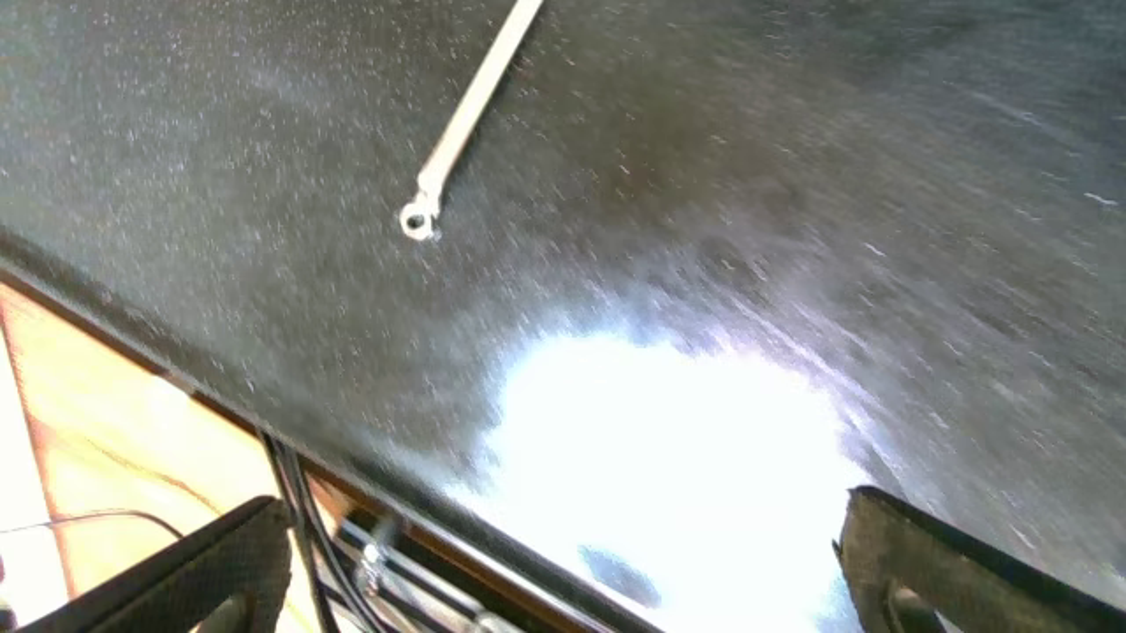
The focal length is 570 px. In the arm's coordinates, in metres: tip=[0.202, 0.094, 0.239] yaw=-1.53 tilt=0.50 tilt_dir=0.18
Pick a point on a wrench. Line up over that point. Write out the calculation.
Wrench: pixel (470, 122)
Spot straight below the gripper: (586, 401)
Error right in the picture ≈ -0.067 m
Error up in the picture ≈ 0.146 m
Picture right, in the arm's axes = (cos(yaw), sin(yaw)) = (cos(-1.53), sin(-1.53)) = (0.041, -0.999)
Picture up, in the arm's axes = (-sin(yaw), cos(yaw)) = (0.999, 0.041)
Move = error right × picture right + error up × picture up = -0.067 × (0.041, -0.999) + 0.146 × (0.999, 0.041) = (0.143, 0.073) m
Goal = tip + move = (0.202, 0.094) + (0.143, 0.073) = (0.345, 0.167) m
Distance to move = √(0.143² + 0.073²) = 0.161 m
Lined up before moving (within 0.02 m)? 0.161 ≥ 0.02, so no
